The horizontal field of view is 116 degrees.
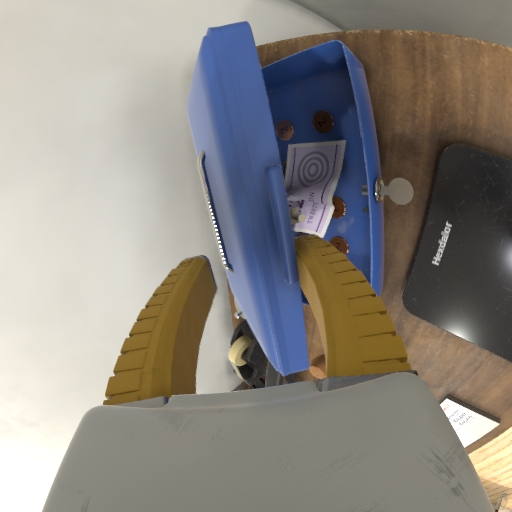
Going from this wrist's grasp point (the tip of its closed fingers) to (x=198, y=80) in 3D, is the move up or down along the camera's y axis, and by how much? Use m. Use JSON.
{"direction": "up", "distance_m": 0.119}

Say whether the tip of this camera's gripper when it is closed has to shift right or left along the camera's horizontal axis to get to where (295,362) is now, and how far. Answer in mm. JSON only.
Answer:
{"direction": "right", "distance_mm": 33}

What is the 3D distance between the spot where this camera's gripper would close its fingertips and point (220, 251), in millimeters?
58

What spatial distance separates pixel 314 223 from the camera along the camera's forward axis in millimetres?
276

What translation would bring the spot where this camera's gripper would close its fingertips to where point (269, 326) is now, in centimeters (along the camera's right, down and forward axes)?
(1.2, 4.0, -0.3)

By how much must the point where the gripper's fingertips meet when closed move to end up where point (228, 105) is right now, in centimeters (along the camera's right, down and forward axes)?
(-1.1, -8.3, -5.7)

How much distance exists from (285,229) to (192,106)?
0.14 metres

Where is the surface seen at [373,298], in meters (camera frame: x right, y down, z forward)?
(0.043, 0.016, 0.084)

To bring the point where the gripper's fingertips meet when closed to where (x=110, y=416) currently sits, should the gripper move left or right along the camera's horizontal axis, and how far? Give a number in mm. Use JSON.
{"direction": "left", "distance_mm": 32}

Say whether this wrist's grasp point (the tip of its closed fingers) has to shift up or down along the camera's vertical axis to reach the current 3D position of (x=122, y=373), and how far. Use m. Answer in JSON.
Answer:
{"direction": "down", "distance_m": 0.033}

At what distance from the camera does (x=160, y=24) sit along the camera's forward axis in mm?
225

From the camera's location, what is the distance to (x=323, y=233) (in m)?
0.28

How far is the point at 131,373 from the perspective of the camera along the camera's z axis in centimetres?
7.1

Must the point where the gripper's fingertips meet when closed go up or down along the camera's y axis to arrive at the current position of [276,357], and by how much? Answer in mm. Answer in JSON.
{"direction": "down", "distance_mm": 68}

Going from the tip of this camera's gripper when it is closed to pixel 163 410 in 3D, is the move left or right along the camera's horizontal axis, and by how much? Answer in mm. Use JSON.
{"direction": "left", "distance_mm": 18}

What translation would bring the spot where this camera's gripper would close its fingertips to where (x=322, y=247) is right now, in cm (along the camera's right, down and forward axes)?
(4.0, -1.2, -3.1)

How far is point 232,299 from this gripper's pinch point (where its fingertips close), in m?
0.36

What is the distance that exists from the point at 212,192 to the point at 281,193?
0.328 ft

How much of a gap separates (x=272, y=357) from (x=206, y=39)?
21.4 centimetres

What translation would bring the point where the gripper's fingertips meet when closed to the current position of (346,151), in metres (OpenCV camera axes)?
(0.090, -0.108, 0.050)
